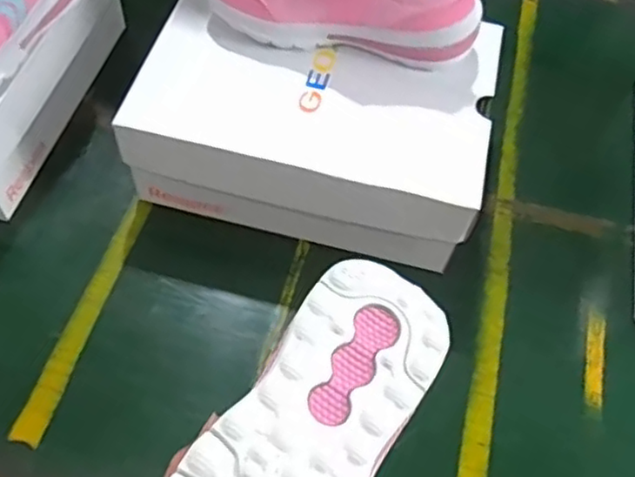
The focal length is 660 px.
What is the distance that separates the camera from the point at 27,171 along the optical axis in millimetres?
642

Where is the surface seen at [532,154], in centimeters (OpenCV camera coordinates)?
(29.9, -11.7, 92.6)

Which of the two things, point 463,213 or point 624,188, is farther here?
point 624,188

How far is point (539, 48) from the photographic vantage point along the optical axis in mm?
920

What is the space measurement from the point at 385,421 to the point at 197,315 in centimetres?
31.0

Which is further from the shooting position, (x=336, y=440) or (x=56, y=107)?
(x=56, y=107)

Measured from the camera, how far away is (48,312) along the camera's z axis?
59.4 cm

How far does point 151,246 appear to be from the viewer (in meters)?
0.806

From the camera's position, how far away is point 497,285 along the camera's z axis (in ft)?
2.074

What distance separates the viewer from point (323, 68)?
60.3 cm

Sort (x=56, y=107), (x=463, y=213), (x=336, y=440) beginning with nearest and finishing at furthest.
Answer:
(x=336, y=440), (x=463, y=213), (x=56, y=107)

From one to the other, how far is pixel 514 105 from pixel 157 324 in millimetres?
462

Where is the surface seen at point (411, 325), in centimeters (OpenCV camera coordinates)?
(5.2, 4.8, 36.9)

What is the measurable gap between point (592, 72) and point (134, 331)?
68.2 cm

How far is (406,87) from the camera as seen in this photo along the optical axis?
1.984 feet

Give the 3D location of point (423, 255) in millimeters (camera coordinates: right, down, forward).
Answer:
(98, 16, 615)

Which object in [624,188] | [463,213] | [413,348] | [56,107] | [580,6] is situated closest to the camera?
[413,348]

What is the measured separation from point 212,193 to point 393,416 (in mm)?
354

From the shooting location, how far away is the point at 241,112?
1.899 feet

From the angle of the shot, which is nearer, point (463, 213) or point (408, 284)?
point (408, 284)

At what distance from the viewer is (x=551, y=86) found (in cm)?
92.1

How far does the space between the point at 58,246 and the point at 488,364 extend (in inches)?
16.43

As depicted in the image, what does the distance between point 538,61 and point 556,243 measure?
12.68 inches
